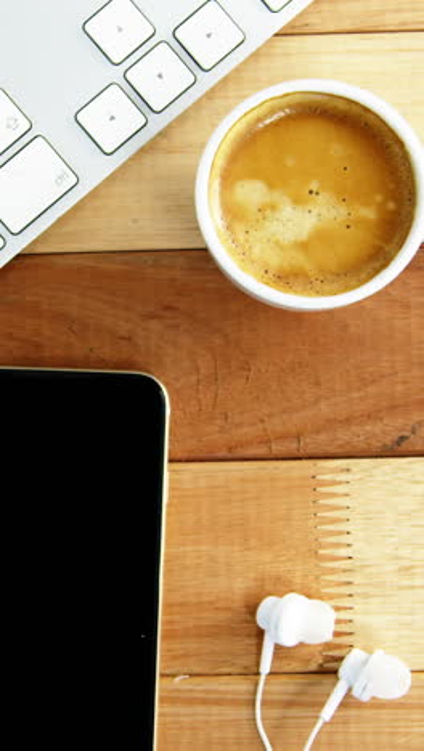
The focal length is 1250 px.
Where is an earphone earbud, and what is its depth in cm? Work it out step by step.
Location: (368, 679)
Edge pixels: (320, 714), (407, 666)
Span in pixels = sqrt((407 - 320)**2 + (714 - 666)**2) = 99 px
Real span ~ 2.9 cm
Distance = focal length * real span / span in pixels = 1250 * 2.9 / 99 = 36.6 cm
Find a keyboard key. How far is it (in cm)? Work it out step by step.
Location: (111, 119)
Edge pixels: (92, 137), (130, 100)
Span in pixels = sqrt((130 - 92)**2 + (137 - 100)**2) = 53 px
Real span ~ 1.5 cm
Distance = focal length * real span / span in pixels = 1250 * 1.5 / 53 = 35.4 cm
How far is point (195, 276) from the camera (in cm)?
37.9
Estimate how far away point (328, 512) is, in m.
0.376
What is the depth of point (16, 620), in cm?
36.0
